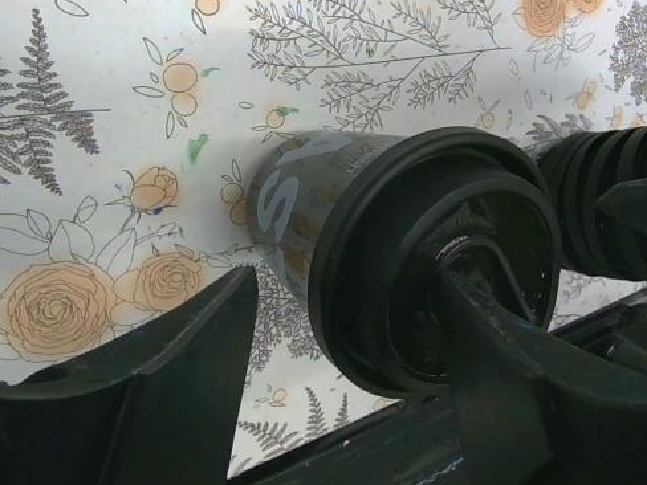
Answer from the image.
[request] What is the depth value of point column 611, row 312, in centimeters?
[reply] 43.8 cm
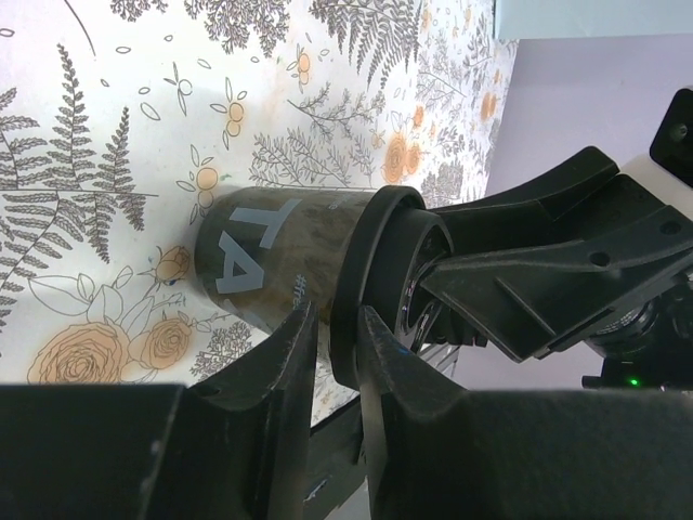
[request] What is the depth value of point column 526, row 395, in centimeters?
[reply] 3.3 cm
